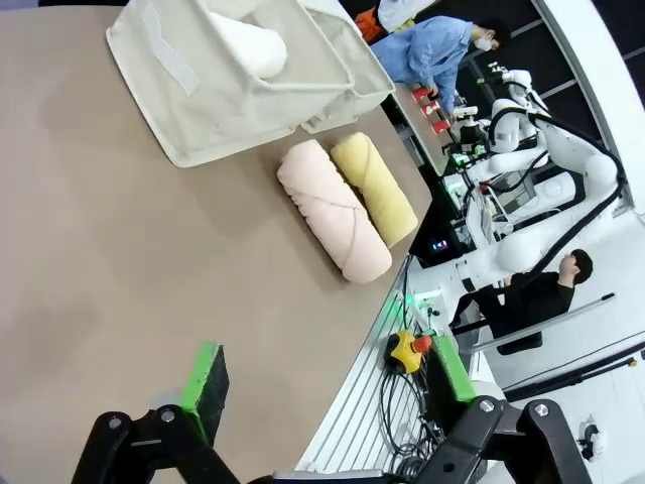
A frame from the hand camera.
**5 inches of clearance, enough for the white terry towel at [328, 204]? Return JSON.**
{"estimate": true}

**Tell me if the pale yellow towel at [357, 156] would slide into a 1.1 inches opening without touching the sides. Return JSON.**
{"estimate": false}

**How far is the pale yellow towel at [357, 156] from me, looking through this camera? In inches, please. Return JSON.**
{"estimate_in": 25.0}

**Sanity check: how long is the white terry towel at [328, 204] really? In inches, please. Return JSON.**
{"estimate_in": 8.3}

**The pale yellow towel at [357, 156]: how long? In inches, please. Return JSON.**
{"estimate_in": 8.0}

